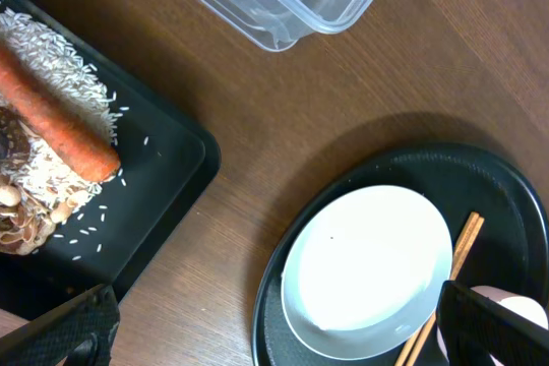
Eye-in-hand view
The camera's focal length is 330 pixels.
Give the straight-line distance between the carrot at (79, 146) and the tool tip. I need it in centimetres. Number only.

19.8

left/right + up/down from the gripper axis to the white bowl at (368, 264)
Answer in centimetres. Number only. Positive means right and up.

(9.2, -15.4)

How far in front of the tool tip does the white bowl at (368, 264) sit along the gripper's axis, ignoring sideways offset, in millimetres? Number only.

201

